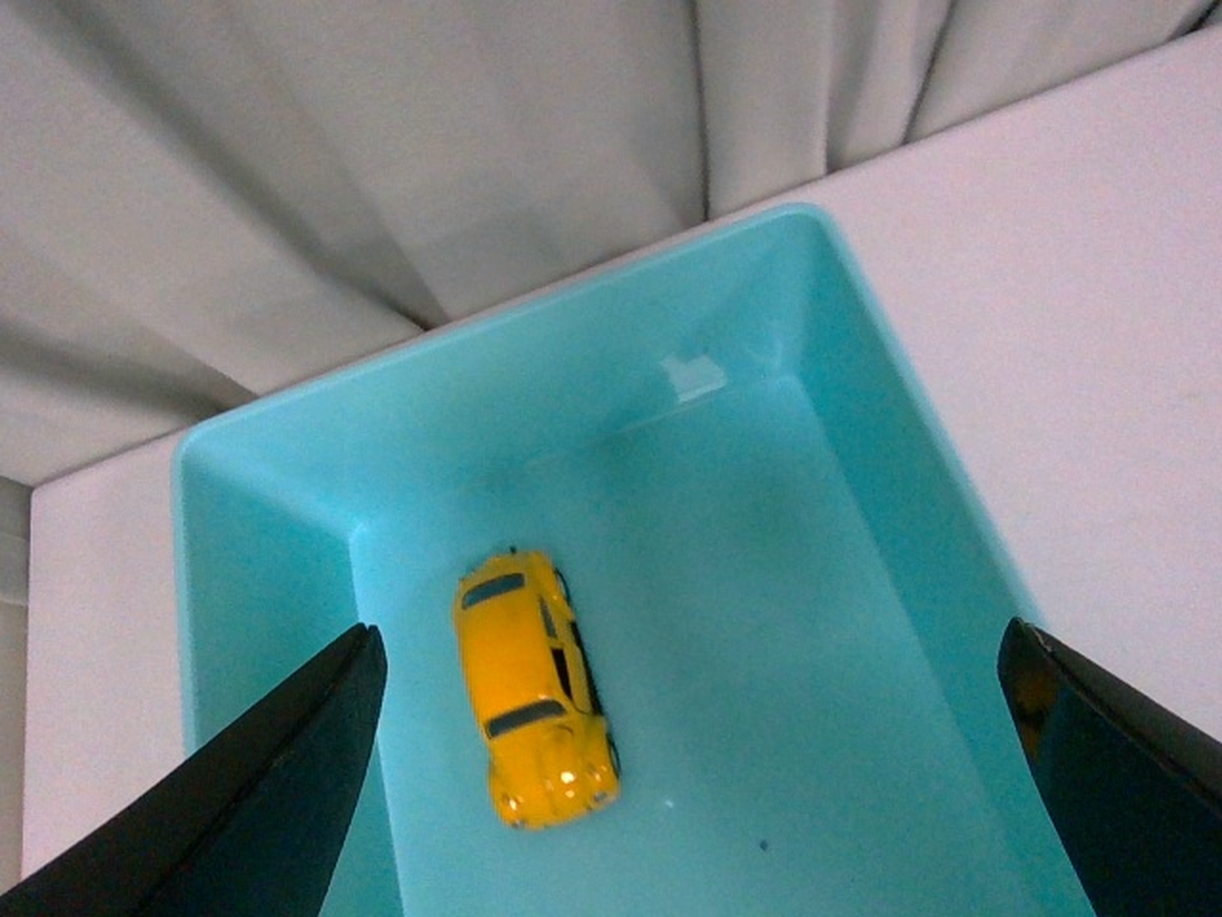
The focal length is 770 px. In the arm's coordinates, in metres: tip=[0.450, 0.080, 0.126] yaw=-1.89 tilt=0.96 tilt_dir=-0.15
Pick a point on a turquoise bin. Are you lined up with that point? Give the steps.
Turquoise bin: pixel (697, 421)
Going straight down, the gripper lands at: (749, 746)
Gap right in the picture: about -0.015 m
Gap up in the picture: about 0.137 m
Picture right, in the arm's axes = (cos(yaw), sin(yaw)) = (cos(-1.89), sin(-1.89)) = (-0.314, -0.949)
Picture up, in the arm's axes = (-sin(yaw), cos(yaw)) = (0.949, -0.314)
Move = gap right * picture right + gap up * picture up = -0.015 * (-0.314, -0.949) + 0.137 * (0.949, -0.314) = (0.135, -0.029) m
Target = tip + move = (0.450, 0.080) + (0.135, -0.029) = (0.585, 0.051) m
Distance to move = sqrt(0.135^2 + (-0.029)^2) = 0.138 m
Lined up (within 0.02 m)? 0.138 >= 0.02, so no
